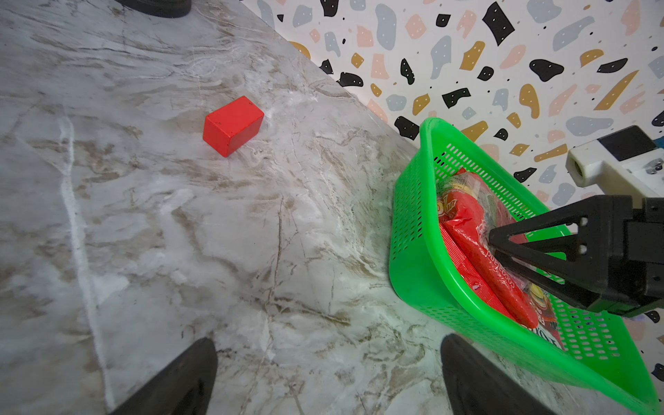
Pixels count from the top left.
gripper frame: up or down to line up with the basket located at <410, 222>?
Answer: down
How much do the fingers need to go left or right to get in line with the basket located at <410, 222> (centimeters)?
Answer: right 8.8
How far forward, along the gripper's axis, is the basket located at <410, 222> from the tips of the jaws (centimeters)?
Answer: 15.6
